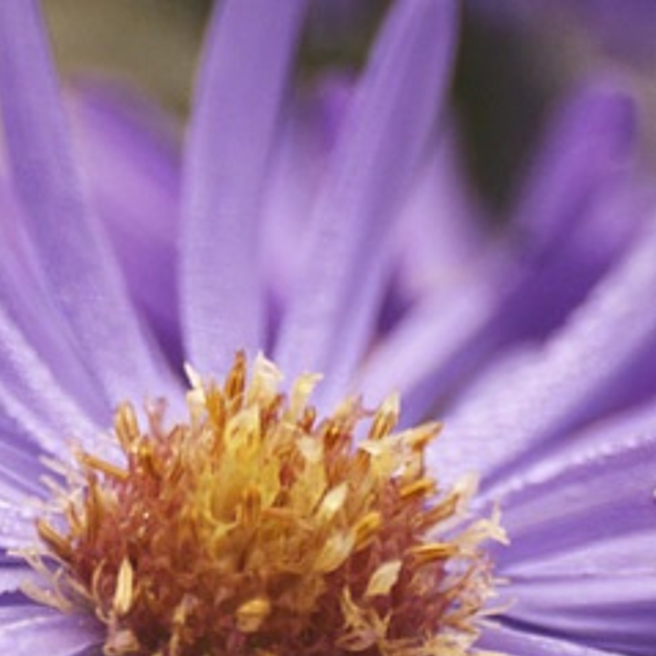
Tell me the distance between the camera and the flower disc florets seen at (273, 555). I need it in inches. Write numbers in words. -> Three inches
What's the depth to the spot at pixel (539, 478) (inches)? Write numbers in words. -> Three inches
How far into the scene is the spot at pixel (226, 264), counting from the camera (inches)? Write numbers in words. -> Four inches
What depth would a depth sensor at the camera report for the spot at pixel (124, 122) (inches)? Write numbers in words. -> Four inches
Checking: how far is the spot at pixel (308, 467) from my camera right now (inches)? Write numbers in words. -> Three inches
